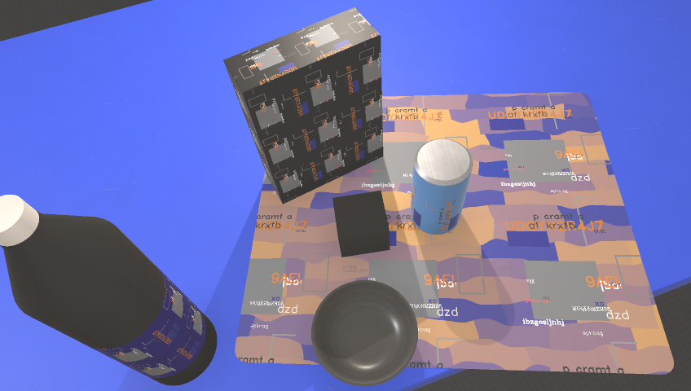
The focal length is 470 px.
Prompt: Pick the farther one: the bowl near (364, 333) or the bottle near (103, 292).
Response: the bowl

Prompt: Determine the distance from the box near (361, 223) to the bowl near (364, 333).
Response: approx. 12.9 centimetres

Prompt: Using depth, how far is point (333, 156) from the bottle near (103, 292)?
Response: approx. 35.0 centimetres

